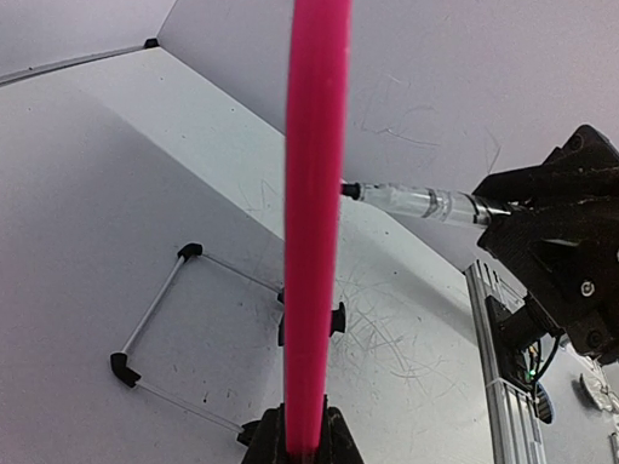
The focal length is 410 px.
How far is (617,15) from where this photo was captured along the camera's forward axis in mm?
483

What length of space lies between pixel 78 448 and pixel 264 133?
541mm

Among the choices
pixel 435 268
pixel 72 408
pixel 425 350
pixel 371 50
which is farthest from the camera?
pixel 435 268

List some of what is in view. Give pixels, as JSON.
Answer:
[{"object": "wire stand", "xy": [155, 303]}]

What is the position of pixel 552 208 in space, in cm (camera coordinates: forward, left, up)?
(12.1, -8.1, 0.7)

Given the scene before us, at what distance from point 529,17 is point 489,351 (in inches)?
20.74

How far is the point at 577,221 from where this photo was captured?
0.119m

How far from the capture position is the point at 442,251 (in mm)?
750

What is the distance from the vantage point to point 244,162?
55.0 cm

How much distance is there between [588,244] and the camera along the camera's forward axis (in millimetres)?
137

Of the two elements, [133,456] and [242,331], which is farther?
[242,331]

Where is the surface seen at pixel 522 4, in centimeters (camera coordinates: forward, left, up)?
(52.5, -34.1, 35.7)

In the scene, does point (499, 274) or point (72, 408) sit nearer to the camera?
point (72, 408)

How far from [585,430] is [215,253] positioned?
73.1 cm

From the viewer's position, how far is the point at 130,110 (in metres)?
0.472

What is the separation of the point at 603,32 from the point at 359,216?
1.726 feet

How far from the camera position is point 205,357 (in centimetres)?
30.6

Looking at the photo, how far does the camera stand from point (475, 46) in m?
0.577
